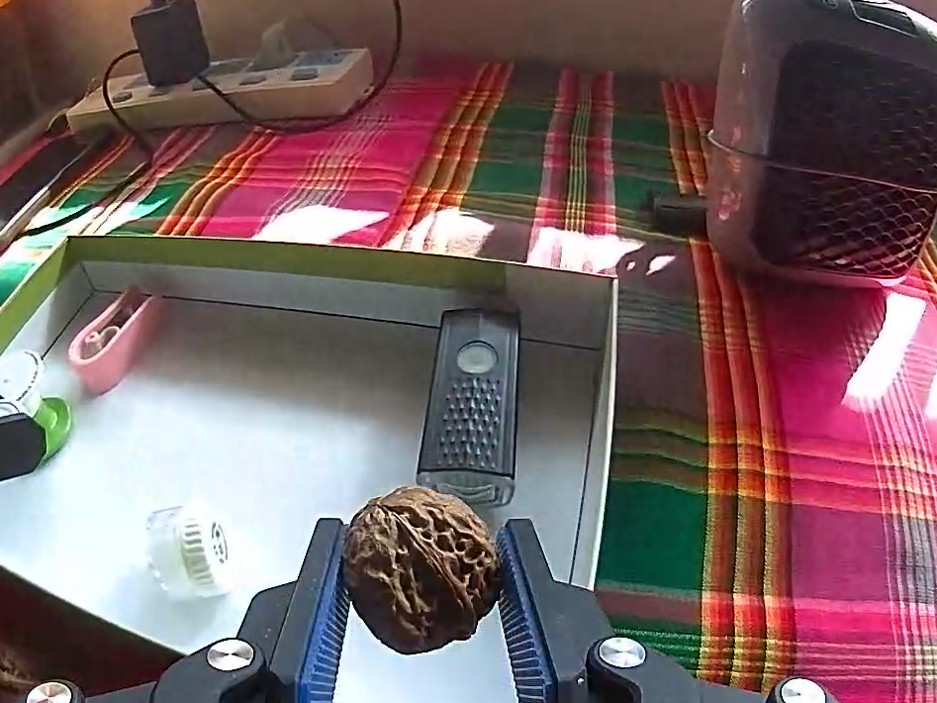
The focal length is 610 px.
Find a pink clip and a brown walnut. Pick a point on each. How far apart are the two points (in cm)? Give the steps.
Pink clip: pixel (111, 344), depth ≈ 21.9 cm
Brown walnut: pixel (419, 553), depth ≈ 10.2 cm
Offset in the image plane ≈ 12.9 cm
Depth offset = 21.9 - 10.2 = 11.7 cm
Distance = √(offset in the image plane² + depth offset²) = √(12.9² + 11.7²) = 17.4 cm
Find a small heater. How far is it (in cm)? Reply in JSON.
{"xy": [842, 93], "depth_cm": 16.4}
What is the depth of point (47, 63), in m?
0.496
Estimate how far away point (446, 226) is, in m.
0.275
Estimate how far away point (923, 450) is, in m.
0.174
